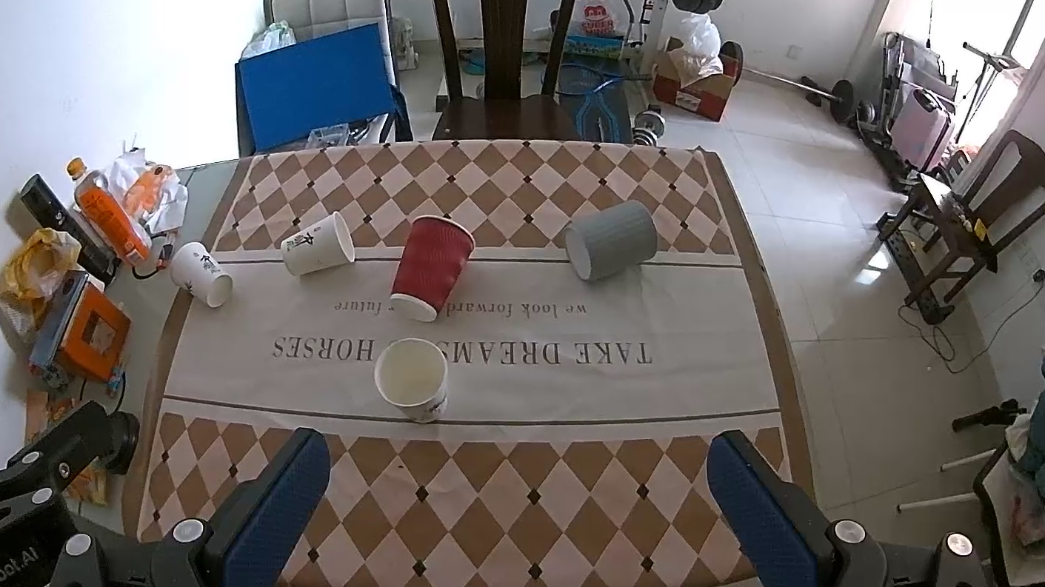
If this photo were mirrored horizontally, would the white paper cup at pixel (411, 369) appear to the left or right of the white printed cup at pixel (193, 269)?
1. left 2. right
1

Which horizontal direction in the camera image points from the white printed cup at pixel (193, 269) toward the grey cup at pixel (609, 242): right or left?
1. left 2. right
2

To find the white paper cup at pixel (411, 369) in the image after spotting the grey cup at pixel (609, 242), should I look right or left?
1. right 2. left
2

